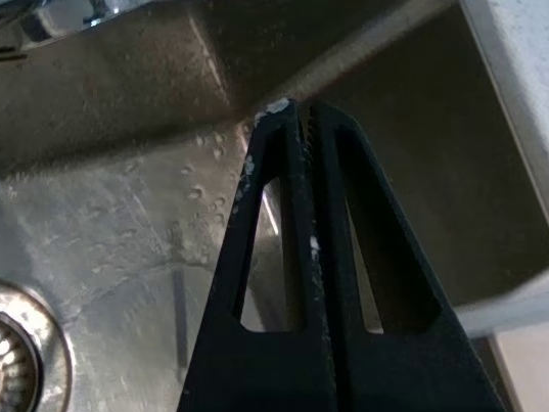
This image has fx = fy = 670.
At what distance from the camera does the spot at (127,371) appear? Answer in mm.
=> It's 406 millimetres away.
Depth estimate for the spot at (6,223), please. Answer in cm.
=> Looks like 38.6 centimetres.
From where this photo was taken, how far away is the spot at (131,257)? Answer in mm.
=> I'd say 427 millimetres.
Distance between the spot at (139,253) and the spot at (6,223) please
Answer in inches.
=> Looks like 3.4 inches.
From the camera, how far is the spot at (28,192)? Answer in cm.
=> The camera is 39.6 centimetres from the spot at (28,192).
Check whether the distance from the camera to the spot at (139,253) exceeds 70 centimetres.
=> no
